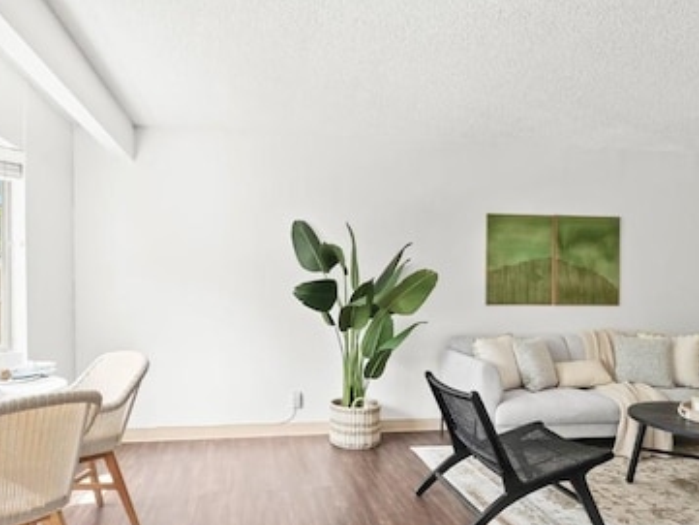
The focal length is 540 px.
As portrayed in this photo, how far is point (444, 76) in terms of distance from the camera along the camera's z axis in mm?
3397

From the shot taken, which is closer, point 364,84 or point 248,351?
point 364,84

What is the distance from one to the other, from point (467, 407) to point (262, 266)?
2.31m

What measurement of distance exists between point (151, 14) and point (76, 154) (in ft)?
6.74

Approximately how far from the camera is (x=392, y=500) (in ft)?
9.73

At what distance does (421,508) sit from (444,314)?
6.95 feet

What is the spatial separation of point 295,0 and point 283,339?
8.67 ft

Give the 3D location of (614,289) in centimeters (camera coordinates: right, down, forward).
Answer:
(242, 27, 500)

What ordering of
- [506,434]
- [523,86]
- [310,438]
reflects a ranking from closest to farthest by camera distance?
[506,434] < [523,86] < [310,438]

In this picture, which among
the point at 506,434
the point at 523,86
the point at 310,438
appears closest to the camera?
the point at 506,434

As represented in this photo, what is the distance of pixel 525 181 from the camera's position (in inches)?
194

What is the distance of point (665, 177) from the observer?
16.9 ft

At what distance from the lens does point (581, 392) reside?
13.3ft

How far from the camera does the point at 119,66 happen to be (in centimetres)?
326

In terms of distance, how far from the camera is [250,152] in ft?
14.9

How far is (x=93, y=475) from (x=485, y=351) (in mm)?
2846

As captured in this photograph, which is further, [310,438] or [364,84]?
[310,438]

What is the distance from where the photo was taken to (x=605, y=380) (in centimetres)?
427

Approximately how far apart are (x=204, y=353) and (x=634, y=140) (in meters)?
4.01

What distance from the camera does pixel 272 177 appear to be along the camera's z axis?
14.9 ft

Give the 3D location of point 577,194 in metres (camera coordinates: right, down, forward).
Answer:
(2.05, -0.58, 5.01)

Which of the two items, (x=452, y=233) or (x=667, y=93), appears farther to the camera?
(x=452, y=233)

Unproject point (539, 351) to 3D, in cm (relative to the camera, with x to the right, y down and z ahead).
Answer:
(148, 71, 423)
